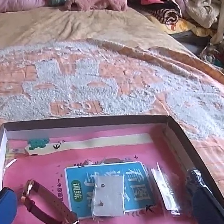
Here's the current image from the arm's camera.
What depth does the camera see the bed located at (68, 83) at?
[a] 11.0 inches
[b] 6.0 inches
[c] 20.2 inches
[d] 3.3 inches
[c] 20.2 inches
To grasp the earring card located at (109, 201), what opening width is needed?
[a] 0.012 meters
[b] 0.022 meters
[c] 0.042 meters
[c] 0.042 meters
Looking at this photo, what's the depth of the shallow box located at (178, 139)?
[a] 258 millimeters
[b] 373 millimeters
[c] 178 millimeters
[b] 373 millimeters
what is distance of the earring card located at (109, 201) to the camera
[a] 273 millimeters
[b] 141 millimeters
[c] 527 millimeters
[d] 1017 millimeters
[a] 273 millimeters
